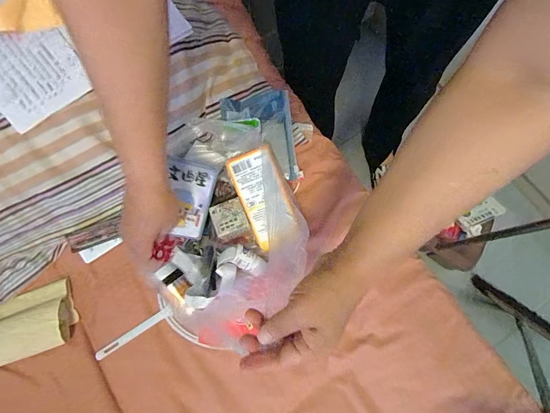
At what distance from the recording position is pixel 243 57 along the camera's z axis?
0.556 meters

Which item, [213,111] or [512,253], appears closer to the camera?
[213,111]

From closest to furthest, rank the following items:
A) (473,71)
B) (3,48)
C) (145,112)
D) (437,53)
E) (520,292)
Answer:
(473,71) → (145,112) → (3,48) → (437,53) → (520,292)

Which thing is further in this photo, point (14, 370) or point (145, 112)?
point (14, 370)

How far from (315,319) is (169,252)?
30.9 centimetres

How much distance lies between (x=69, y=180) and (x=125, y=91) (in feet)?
0.884

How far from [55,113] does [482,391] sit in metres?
0.754

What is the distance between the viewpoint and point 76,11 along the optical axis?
0.249 meters

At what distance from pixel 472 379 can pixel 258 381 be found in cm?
32.4

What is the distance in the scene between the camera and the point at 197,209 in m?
0.480

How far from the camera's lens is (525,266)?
95.5cm

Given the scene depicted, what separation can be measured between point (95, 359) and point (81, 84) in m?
0.427

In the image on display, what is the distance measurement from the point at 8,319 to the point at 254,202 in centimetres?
42.5

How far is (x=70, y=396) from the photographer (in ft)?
1.628

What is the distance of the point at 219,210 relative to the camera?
1.619 ft

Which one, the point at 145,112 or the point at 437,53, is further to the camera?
the point at 437,53

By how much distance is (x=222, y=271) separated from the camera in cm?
46.0

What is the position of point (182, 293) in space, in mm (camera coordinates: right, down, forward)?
(-133, 126, 452)

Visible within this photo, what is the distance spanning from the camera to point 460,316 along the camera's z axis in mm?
486

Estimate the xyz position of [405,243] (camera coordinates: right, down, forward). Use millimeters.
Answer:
(108, 31, 250)

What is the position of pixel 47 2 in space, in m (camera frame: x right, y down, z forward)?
(-0.330, -0.298, 0.462)

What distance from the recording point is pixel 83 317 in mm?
522

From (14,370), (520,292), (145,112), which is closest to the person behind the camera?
(145,112)
